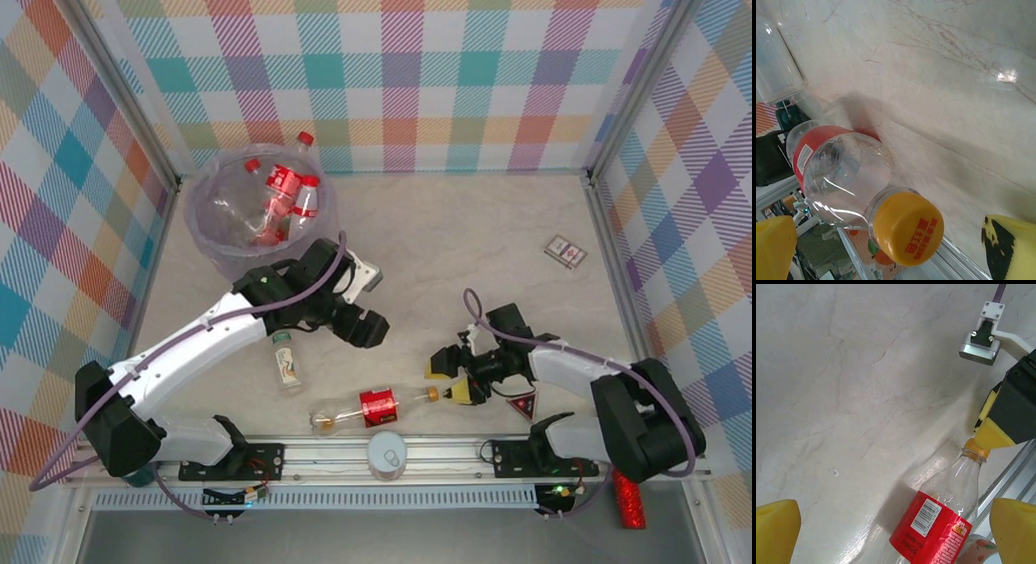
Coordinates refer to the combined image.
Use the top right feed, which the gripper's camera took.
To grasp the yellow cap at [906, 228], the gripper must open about 3.1 cm.
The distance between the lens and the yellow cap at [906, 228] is 9.3 cm.
